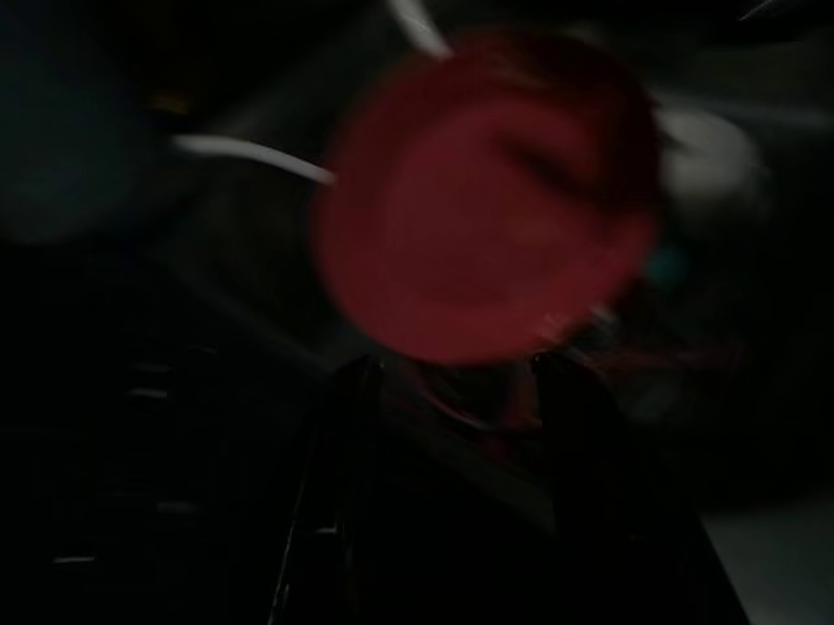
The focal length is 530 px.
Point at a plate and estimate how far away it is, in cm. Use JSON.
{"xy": [482, 195], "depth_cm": 31.1}
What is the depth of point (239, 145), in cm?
32.3
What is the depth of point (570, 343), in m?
0.362
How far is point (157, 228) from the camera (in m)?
0.298
